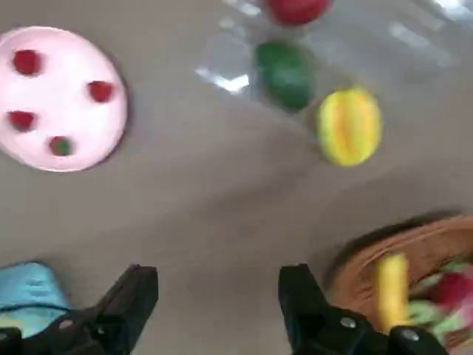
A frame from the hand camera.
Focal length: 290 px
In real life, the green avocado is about 9.3 cm long.
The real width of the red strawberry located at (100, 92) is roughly 3.3 cm.
